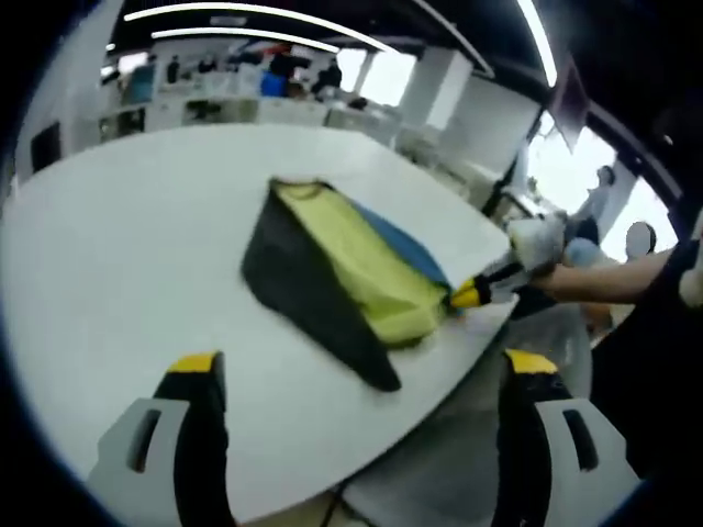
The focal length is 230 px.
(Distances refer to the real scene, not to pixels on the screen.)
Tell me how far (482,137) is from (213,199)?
502.6 centimetres

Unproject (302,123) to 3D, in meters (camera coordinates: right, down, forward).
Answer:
(-0.627, -1.446, 2.179)

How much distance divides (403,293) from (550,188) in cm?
397.4

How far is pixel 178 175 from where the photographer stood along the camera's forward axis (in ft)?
1.351

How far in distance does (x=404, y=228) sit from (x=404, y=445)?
1.455ft

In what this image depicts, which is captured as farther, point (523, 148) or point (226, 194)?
point (523, 148)

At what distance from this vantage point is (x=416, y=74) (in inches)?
133.50

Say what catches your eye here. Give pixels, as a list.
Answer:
- table [121,242]

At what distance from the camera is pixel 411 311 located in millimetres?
299

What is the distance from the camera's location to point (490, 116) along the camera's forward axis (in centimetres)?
358.2

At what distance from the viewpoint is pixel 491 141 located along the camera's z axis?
376.6 centimetres

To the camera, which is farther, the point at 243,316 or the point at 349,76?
the point at 349,76

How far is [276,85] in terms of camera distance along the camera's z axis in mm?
1797

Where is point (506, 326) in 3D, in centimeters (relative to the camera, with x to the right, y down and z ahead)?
(30.1, 14.3, 39.7)

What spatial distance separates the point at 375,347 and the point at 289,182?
0.413m

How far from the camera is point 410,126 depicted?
3.159 meters

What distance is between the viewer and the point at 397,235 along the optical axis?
474mm

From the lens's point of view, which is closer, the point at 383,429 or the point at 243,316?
the point at 383,429
